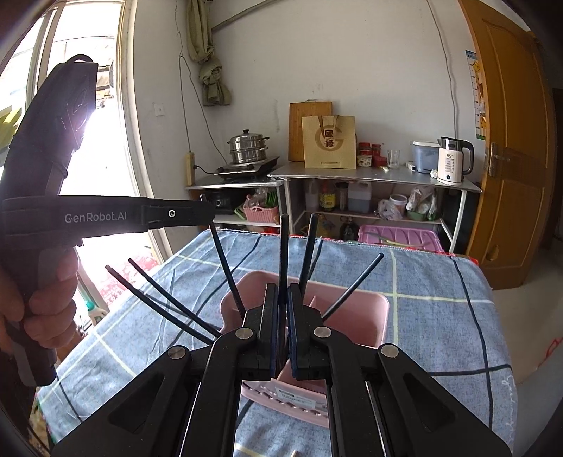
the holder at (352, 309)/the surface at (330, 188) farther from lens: the surface at (330, 188)
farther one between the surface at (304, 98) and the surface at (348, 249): the surface at (304, 98)
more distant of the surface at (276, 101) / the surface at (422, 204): the surface at (276, 101)
